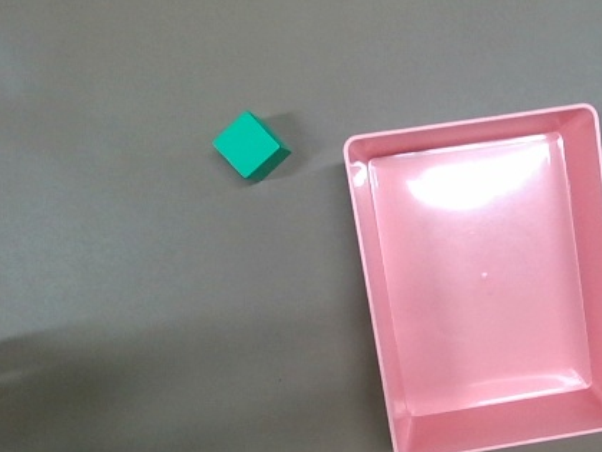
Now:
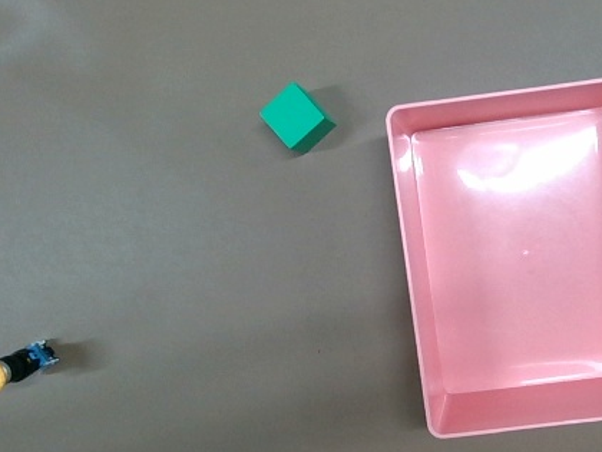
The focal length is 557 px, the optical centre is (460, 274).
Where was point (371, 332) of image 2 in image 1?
[333, 358]
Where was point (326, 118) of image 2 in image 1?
[281, 146]
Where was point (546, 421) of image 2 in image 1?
[510, 440]
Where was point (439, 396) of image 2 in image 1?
[404, 419]
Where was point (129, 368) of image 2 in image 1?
[78, 406]
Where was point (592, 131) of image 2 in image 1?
[545, 155]
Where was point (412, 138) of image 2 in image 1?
[368, 164]
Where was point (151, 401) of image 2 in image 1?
[102, 439]
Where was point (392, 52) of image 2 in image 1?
[346, 79]
